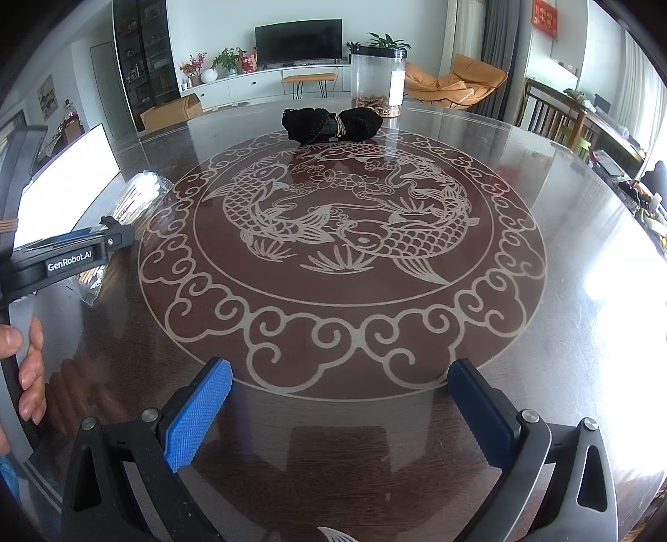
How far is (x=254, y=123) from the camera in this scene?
332 mm

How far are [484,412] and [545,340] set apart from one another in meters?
0.092

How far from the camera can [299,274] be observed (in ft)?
0.497

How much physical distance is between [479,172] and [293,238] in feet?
0.732

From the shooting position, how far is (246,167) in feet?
0.774

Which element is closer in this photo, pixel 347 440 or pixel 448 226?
pixel 347 440

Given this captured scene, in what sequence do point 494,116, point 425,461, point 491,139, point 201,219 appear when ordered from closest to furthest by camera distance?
point 425,461, point 201,219, point 491,139, point 494,116

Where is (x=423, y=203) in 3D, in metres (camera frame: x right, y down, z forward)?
(0.070, -0.068, 0.196)

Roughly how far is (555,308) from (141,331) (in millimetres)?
282

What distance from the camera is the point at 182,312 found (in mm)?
136

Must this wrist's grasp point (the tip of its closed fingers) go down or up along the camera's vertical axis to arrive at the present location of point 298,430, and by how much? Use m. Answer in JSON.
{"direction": "down", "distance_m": 0.028}

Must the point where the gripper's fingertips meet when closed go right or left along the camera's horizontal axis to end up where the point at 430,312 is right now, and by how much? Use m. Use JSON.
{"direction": "right", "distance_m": 0.050}

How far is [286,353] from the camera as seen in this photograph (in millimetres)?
123

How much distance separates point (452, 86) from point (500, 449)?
1.949m

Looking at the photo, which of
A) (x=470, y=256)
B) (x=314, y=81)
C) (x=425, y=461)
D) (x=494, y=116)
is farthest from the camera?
(x=314, y=81)

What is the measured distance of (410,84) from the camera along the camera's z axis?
1.395 metres

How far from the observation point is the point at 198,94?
1.937m

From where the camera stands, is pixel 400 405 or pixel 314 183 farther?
pixel 314 183

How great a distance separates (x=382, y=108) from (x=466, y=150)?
0.493ft

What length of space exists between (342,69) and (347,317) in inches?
110.00

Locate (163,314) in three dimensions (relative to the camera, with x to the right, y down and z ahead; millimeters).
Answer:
(-110, 17, 134)

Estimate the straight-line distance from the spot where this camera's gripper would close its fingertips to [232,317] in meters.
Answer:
0.063

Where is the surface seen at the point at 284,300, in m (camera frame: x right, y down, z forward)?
(-0.029, 0.008, 0.141)

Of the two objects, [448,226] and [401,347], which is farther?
[448,226]

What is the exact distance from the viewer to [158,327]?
5.08 inches

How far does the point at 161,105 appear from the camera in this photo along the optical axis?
1.714m

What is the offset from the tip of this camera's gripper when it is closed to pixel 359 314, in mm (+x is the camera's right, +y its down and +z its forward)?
(11, -22, 7)
